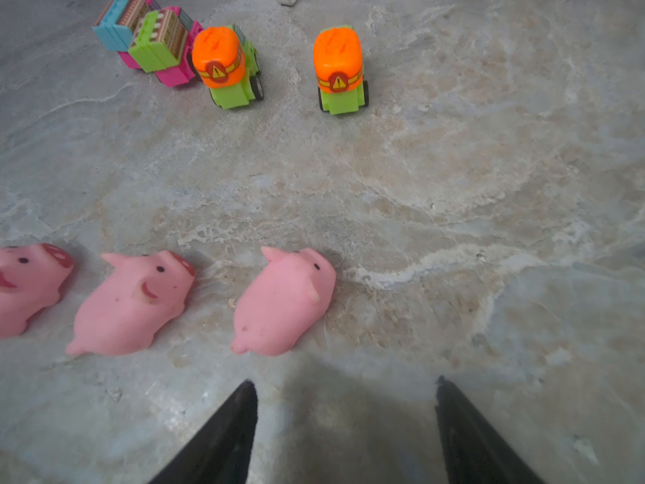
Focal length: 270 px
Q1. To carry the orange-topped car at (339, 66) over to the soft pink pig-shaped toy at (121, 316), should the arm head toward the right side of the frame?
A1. no

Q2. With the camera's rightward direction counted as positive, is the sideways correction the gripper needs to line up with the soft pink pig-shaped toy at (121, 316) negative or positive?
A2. negative

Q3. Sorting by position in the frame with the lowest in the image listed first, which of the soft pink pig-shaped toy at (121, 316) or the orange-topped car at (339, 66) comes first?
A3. the soft pink pig-shaped toy

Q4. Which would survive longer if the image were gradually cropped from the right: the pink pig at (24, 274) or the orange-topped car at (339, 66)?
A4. the pink pig

